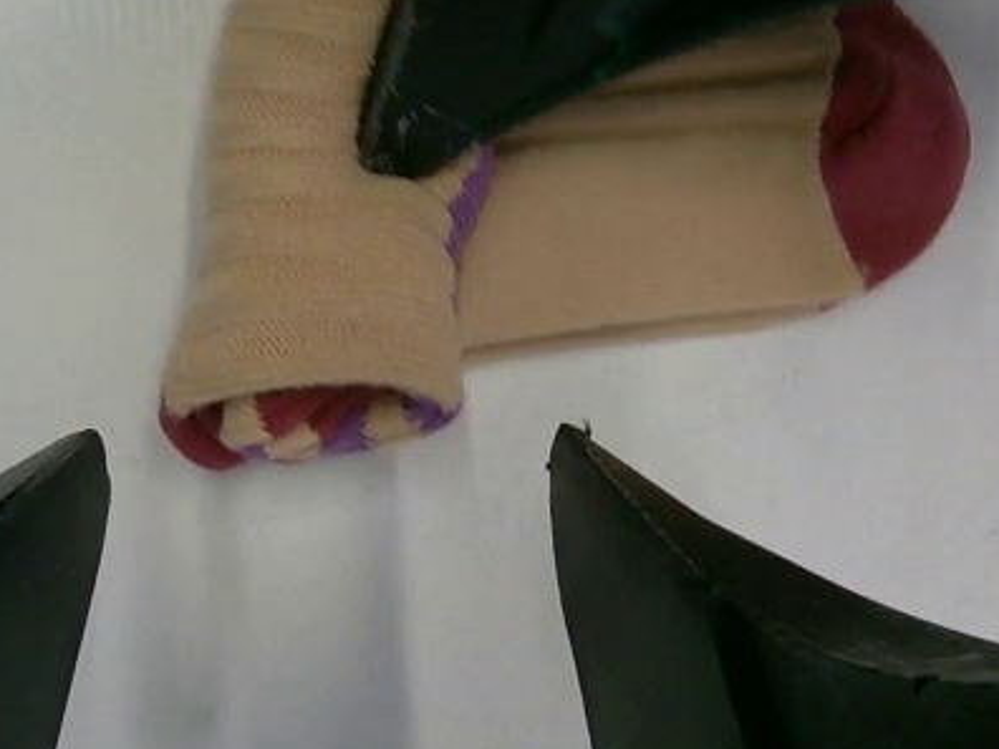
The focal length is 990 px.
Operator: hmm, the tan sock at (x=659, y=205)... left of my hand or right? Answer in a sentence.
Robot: Horizontally, the tan sock at (x=659, y=205) is offset from the gripper to the right.
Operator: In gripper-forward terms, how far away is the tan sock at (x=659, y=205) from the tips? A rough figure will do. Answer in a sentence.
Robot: For the fingertips to be even with the tan sock at (x=659, y=205), the arm must advance 8 centimetres.
